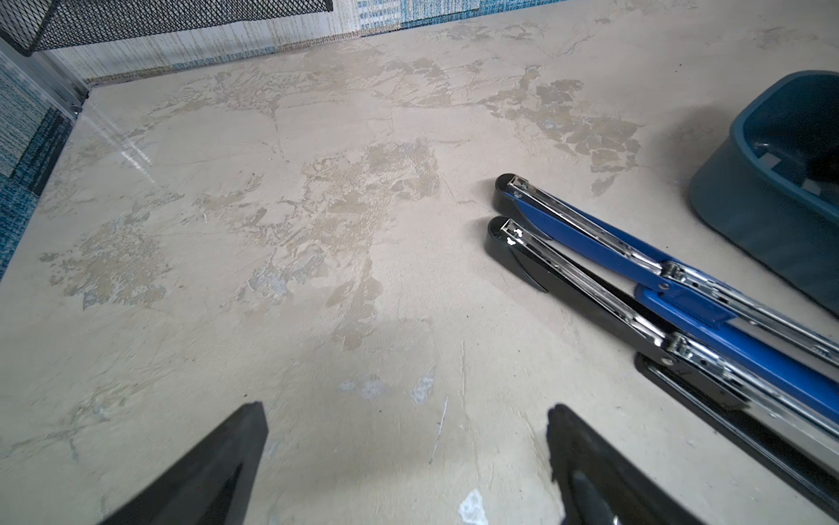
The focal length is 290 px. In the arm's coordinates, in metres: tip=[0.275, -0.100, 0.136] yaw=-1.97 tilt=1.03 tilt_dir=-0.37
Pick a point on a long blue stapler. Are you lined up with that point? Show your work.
Long blue stapler: at (706, 321)
Going straight down, the gripper lands at: (410, 438)
Offset right in the picture ≈ 0.216 m
Offset up in the picture ≈ 0.064 m
Picture right, in the arm's axes = (cos(yaw), sin(yaw)) = (cos(-1.97), sin(-1.97)) = (-0.389, -0.921)
Picture up, in the arm's axes = (-sin(yaw), cos(yaw)) = (0.921, -0.389)
Move = offset right × picture right + offset up × picture up = 0.216 × (-0.389, -0.921) + 0.064 × (0.921, -0.389) = (-0.025, -0.224) m
New position = tip + move = (0.275, -0.100) + (-0.025, -0.224) = (0.250, -0.324) m
Length of the move = √((-0.025)² + (-0.224)²) = 0.225 m
Lined up (within 0.02 m)? 0.225 ≥ 0.02, so no
